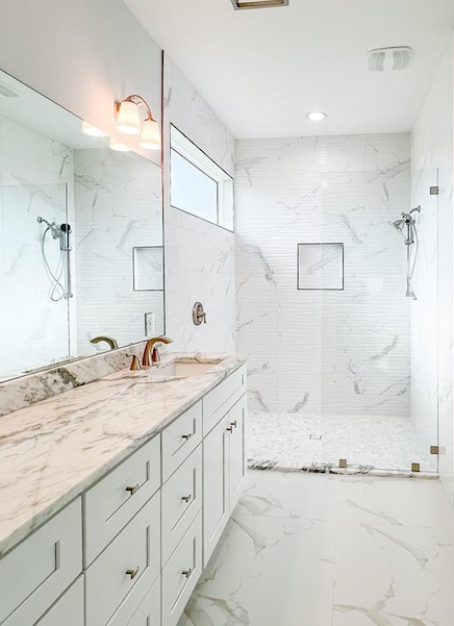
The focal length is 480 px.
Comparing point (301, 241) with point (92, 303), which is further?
point (301, 241)

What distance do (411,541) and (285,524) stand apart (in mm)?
636

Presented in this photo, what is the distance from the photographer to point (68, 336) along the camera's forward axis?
2.00 meters

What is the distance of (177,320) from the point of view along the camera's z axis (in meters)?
3.08

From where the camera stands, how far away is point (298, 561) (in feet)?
7.35

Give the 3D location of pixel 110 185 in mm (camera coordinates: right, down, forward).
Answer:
(-539, -597, 2288)

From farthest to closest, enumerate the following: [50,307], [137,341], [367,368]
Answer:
1. [367,368]
2. [137,341]
3. [50,307]

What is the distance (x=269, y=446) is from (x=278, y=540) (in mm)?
1320

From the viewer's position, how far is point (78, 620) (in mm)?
1073

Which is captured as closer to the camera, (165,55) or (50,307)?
(50,307)

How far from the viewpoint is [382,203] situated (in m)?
4.02

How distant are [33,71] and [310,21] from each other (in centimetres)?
149

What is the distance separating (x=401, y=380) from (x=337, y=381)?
1.67 ft

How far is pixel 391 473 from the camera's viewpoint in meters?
3.18

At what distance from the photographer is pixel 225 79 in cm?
323

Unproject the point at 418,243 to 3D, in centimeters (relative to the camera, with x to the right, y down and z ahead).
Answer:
(149, -55, 365)

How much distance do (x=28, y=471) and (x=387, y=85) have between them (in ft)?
10.8

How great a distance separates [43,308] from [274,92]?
2446mm

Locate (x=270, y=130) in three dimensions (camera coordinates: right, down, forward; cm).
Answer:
(40, -166, 431)

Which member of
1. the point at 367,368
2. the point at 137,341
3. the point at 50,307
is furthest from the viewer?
the point at 367,368

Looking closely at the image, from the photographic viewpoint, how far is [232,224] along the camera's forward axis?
457cm

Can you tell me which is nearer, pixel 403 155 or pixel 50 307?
pixel 50 307

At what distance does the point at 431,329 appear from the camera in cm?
326
